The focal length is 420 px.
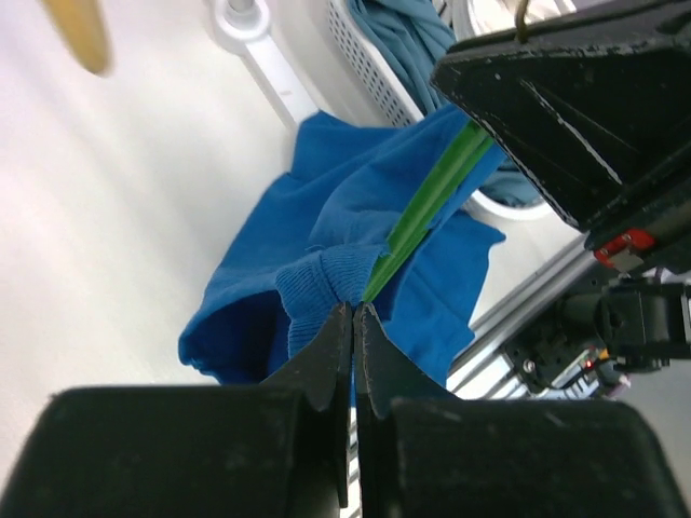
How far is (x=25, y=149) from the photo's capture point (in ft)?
1.25

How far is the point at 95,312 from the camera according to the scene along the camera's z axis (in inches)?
14.92

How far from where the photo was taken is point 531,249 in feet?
1.67

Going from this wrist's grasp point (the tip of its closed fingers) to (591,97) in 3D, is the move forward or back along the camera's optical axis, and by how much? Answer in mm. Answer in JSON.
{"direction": "back", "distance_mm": 23}

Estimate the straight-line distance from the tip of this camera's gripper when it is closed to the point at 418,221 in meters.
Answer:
0.05

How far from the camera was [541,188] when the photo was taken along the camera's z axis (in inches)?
5.93

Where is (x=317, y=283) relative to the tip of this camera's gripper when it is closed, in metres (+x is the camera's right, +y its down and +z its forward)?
(-0.014, -0.010, 0.014)

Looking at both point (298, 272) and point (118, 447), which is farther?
point (298, 272)

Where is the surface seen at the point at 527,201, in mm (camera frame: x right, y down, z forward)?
(173, -57, 412)

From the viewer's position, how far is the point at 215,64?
1.423ft

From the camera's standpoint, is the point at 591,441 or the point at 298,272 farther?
the point at 298,272

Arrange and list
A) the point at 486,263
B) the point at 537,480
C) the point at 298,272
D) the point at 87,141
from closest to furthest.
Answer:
the point at 537,480 < the point at 298,272 < the point at 87,141 < the point at 486,263

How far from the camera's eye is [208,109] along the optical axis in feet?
1.40

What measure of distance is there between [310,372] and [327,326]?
33mm

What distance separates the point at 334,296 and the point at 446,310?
0.32 metres

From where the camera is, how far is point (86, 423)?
0.03 m

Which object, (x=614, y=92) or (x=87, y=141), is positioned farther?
(x=87, y=141)

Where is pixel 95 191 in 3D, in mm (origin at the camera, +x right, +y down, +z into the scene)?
(-239, -64, 391)

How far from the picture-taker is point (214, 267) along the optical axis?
410 millimetres

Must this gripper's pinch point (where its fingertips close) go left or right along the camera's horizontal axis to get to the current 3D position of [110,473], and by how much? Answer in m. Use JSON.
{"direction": "left", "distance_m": 0.018}

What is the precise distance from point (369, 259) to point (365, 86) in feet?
1.21

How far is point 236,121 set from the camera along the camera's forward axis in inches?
17.02

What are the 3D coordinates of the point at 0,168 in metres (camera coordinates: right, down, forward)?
(-0.314, -0.081, 0.373)

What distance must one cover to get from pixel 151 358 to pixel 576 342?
44.7cm

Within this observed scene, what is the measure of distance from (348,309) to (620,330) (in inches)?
14.17

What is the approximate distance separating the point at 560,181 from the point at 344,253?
0.08m

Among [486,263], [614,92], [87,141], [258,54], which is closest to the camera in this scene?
[614,92]
